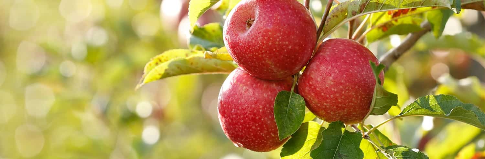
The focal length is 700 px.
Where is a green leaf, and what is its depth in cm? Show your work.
Location: (183, 66)
Endpoints: (144, 69), (232, 62)
Apparent size = √((232 − 144)² + (69 − 62)²) = 88 px
Real size ≈ 8.0 cm
Depth = focal length × real size ÷ apparent size = 700 × 8.0 ÷ 88 = 63.6 cm
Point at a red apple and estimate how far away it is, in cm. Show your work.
Location: (339, 81)
Endpoints: (331, 121), (349, 39)
Apparent size = √((349 − 331)² + (121 − 39)²) = 84 px
Real size ≈ 6.5 cm
Depth = focal length × real size ÷ apparent size = 700 × 6.5 ÷ 84 = 54.2 cm
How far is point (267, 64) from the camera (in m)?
0.546
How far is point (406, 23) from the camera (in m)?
0.650
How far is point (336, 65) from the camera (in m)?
0.544
